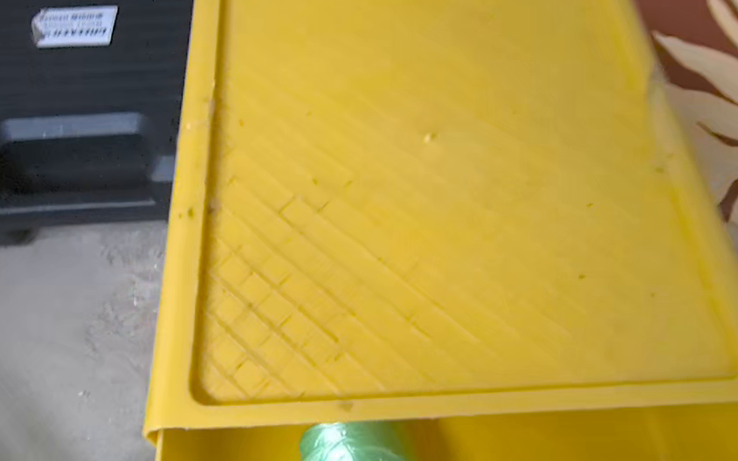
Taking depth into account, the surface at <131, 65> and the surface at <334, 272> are 13.4in apart.
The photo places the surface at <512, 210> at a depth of 8.1in.
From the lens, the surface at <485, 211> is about 8.1in away.
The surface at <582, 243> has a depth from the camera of 7.9in.
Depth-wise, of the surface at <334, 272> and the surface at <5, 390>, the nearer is the surface at <334, 272>.
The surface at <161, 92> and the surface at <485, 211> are 12.5in apart.
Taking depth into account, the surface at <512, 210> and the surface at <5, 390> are 14.7in apart.
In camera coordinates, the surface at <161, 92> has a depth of 17.4in.
